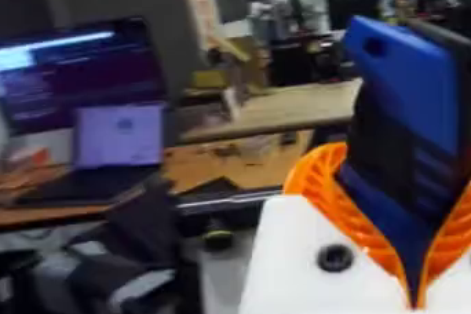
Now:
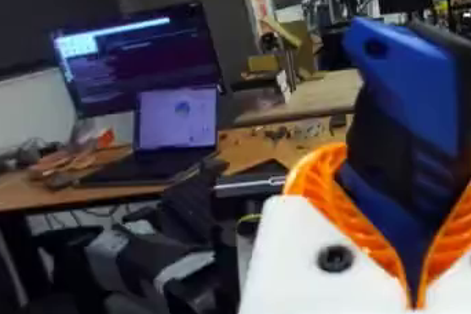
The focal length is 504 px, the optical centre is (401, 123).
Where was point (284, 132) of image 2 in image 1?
[233, 150]
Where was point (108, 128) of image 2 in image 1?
[42, 146]
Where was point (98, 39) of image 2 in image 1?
[33, 53]
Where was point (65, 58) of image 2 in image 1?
out of view
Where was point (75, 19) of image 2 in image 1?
[4, 33]
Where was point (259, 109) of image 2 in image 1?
[207, 126]
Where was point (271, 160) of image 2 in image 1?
[221, 178]
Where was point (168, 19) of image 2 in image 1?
[111, 33]
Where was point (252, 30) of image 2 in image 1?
[197, 45]
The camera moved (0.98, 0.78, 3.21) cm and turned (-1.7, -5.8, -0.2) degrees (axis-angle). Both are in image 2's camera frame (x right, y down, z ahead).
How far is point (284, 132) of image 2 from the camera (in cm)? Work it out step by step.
Same point in image 1: (233, 150)
Lens distortion: small
Without the rotation = (233, 150) rotated by (1.7, 5.8, 0.2) degrees = (288, 134)
Shift in x = 288 - 284 = 4 px, too small to triangulate
Estimated depth ≈ 213.9 cm
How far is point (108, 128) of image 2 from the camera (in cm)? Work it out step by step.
Same point in image 1: (42, 146)
Lens distortion: small
Without the rotation = (42, 146) rotated by (1.7, 5.8, 0.2) degrees = (114, 129)
Shift in x = 114 - 108 = 6 px, too small to triangulate
Estimated depth ≈ 225.7 cm
